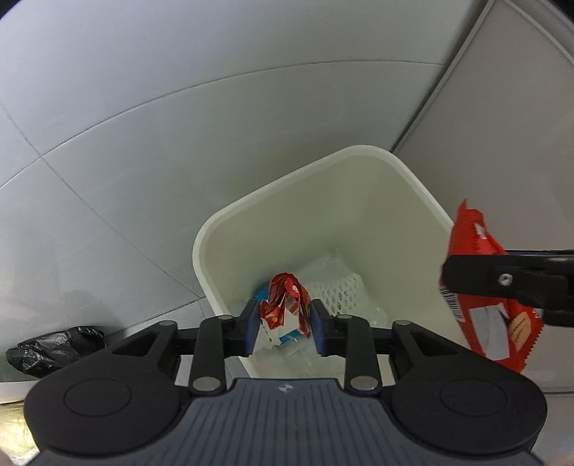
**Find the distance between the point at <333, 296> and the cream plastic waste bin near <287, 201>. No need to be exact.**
~21 centimetres

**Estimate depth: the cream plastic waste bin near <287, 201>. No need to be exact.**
~25 centimetres

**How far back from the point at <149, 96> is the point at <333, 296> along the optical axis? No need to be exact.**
~28 centimetres

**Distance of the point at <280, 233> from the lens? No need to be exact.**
~29 centimetres

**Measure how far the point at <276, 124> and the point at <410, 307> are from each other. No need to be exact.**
~28 centimetres

